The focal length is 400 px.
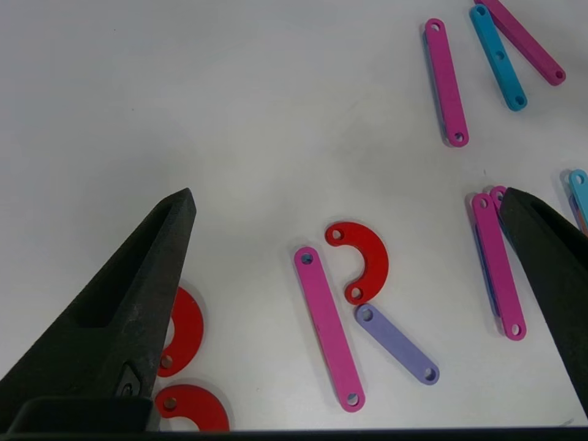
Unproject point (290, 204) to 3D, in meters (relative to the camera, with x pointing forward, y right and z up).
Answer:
(0.332, -0.003, 0.014)

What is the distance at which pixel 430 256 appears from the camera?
0.338 m

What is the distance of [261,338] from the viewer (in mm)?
309

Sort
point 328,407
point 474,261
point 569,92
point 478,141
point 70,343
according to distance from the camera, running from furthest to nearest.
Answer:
point 569,92 → point 478,141 → point 474,261 → point 328,407 → point 70,343

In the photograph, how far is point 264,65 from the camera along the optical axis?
0.355 metres

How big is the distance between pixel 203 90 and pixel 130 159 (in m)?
0.085

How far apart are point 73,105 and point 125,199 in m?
0.089

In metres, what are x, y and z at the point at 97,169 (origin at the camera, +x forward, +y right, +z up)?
(0.319, -0.154, 0.040)

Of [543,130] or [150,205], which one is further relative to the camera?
[543,130]

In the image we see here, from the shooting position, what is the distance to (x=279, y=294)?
12.47 inches

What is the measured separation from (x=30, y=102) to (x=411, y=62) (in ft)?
1.088

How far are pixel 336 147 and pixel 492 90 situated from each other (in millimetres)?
177

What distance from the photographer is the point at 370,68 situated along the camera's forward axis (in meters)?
0.368

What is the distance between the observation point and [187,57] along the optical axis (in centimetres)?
34.8

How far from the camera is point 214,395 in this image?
0.973ft

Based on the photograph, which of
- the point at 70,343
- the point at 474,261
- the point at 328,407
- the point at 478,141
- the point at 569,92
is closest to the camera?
the point at 70,343

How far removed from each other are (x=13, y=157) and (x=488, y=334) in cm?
41.0

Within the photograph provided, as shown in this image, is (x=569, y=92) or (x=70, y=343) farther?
(x=569, y=92)

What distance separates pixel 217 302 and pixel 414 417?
0.182m

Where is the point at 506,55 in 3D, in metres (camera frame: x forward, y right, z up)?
(0.381, 0.214, 0.166)

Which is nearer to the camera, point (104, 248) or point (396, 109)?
point (104, 248)

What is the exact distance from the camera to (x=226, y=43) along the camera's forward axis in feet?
1.164

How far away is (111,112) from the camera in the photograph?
1.081ft
